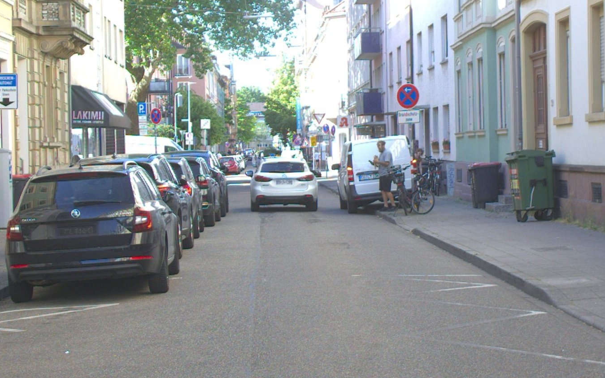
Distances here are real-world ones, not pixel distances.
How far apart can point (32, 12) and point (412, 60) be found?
95.1 ft

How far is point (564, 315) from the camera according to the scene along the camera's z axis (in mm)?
14917

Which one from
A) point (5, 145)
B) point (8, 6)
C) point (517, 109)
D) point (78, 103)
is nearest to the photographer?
point (5, 145)

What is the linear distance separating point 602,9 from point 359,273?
904 centimetres

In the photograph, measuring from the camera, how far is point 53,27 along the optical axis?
39.3 m

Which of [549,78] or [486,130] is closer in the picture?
[549,78]

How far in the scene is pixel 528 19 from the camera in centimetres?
3410

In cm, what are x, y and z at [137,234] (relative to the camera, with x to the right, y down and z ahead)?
(-174, 48, 1623)

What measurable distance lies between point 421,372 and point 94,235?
6221 millimetres

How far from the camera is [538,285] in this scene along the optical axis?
1702 cm

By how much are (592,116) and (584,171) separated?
105cm

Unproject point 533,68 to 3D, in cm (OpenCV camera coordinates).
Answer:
(497, -258, 3319)

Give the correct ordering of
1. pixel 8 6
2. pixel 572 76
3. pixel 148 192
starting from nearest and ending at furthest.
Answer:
1. pixel 148 192
2. pixel 572 76
3. pixel 8 6

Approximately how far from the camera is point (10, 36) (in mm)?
34187

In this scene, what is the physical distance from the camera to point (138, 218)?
16150mm

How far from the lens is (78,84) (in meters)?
45.3

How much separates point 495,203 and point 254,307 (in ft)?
68.9

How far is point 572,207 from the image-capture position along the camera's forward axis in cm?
2902

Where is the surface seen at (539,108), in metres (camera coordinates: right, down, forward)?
(5.08, -1.71, 32.93)

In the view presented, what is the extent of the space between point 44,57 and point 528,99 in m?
12.2

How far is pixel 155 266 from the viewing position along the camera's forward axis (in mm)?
16220

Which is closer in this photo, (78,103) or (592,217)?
(592,217)

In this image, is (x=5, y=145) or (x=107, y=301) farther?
(x=5, y=145)
